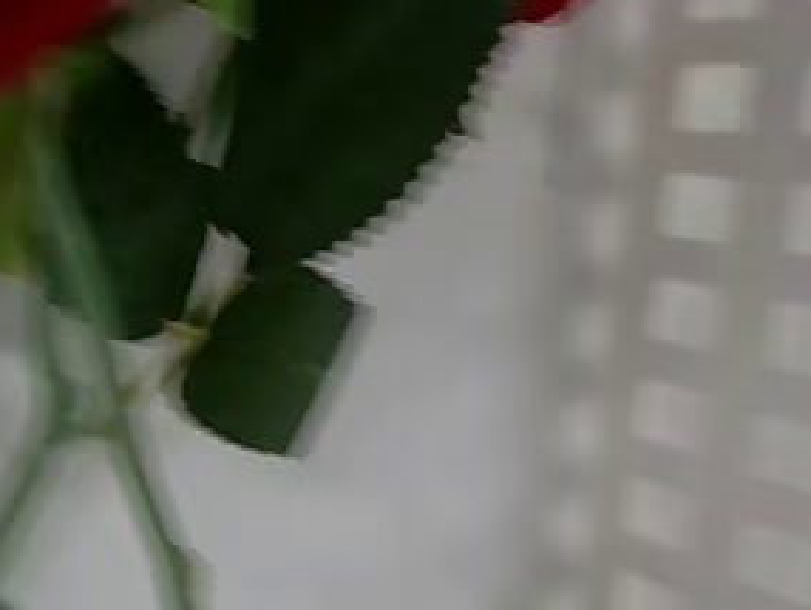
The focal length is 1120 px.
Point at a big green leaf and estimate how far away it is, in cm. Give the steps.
Location: (146, 214)
Edges: (108, 55), (182, 311)
Apparent size = sqrt((182 - 108)^2 + (311 - 55)^2) = 266 px
Physical size ≈ 4.0 cm
Depth = focal length * physical size / apparent size = 1120 * 4.0 / 266 = 16.8 cm
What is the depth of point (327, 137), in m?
0.165
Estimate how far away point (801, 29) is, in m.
0.236
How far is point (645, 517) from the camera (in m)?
0.281
